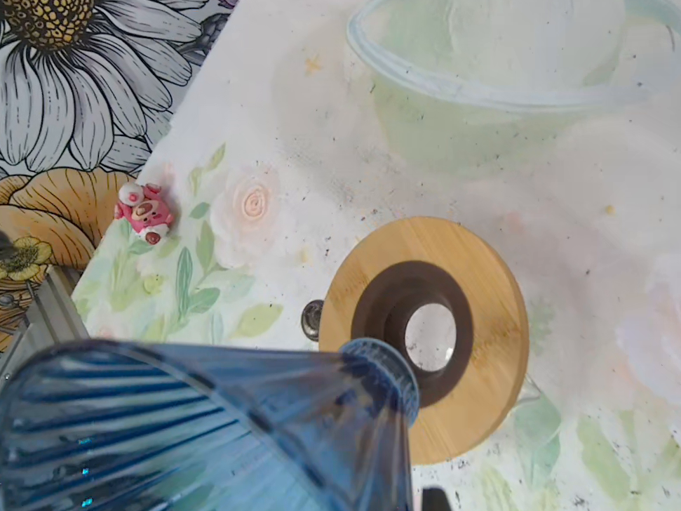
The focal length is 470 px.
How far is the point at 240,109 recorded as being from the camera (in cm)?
49.7

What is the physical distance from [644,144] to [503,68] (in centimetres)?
11.4

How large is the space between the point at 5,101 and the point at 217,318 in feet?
0.993

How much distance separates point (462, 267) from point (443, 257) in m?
0.010

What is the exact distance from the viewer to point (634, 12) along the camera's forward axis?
28.3 centimetres

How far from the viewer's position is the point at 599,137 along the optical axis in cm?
28.3

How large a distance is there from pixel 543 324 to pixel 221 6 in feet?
1.707

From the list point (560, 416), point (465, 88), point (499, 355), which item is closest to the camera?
point (499, 355)

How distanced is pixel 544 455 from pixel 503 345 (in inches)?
5.33

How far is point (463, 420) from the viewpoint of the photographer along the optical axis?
18.4 centimetres

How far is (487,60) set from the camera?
1.121 feet

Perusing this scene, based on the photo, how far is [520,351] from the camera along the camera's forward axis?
0.175 m

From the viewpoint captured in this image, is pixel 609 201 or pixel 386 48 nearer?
pixel 609 201

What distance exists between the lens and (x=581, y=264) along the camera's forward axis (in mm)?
277

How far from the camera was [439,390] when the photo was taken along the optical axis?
0.633 ft

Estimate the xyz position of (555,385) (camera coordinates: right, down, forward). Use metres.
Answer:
(0.133, 0.075, 0.275)

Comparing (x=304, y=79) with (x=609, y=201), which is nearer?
(x=609, y=201)

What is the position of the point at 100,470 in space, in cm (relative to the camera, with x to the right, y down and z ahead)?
(-5.5, 4.7, 12.1)

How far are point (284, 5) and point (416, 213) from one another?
271 mm

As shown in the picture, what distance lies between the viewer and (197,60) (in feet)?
2.007

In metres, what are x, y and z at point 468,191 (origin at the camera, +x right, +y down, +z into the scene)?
(0.095, -0.042, 0.332)

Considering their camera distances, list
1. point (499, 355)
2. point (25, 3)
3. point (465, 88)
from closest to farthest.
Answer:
point (499, 355)
point (465, 88)
point (25, 3)
